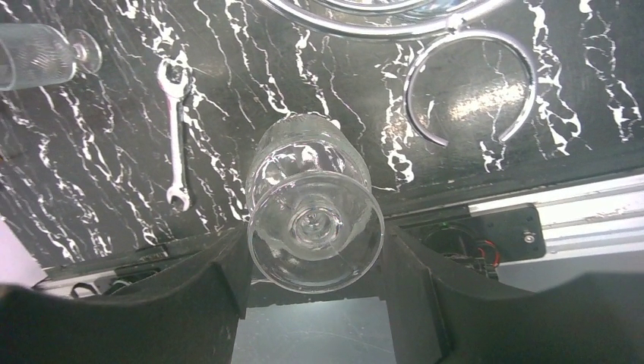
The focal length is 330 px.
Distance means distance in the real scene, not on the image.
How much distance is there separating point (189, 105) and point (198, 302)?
41.1cm

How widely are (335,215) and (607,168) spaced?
1.138 ft

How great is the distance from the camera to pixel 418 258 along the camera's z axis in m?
0.095

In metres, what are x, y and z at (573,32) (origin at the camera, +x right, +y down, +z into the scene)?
(0.222, -0.135, 0.288)

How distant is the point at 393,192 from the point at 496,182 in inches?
4.51

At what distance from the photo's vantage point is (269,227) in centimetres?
12.6

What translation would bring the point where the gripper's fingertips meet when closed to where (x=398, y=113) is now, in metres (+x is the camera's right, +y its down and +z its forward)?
(0.085, -0.098, 0.212)

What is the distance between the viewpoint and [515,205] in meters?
0.368

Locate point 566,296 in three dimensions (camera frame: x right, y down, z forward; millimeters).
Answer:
(30, 13, 40)

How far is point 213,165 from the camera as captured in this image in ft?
1.533

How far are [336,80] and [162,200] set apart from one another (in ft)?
1.137

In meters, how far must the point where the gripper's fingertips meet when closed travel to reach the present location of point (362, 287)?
0.362

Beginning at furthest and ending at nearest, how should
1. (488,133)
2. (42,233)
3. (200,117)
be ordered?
(42,233) > (200,117) > (488,133)

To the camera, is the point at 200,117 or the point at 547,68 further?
the point at 200,117

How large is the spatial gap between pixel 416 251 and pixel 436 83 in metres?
0.281

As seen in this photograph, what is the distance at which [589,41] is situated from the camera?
28.7 centimetres

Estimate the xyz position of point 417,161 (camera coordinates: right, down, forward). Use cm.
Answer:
(10.9, -2.8, 37.9)

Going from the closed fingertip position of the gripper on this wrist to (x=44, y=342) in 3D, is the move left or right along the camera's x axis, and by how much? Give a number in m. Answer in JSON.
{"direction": "left", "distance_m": 0.031}

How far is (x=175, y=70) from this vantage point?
1.372 ft

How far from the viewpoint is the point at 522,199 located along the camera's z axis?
0.363m

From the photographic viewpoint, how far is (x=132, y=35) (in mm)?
416

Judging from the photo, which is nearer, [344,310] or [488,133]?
[488,133]

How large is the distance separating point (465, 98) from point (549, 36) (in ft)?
0.280

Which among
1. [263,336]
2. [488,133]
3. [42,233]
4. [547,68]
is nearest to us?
[547,68]

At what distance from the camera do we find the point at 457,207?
0.388 m

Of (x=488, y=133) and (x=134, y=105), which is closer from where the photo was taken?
(x=488, y=133)

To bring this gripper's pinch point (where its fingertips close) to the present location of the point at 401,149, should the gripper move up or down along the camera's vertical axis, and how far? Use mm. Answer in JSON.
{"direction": "up", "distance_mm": 60}
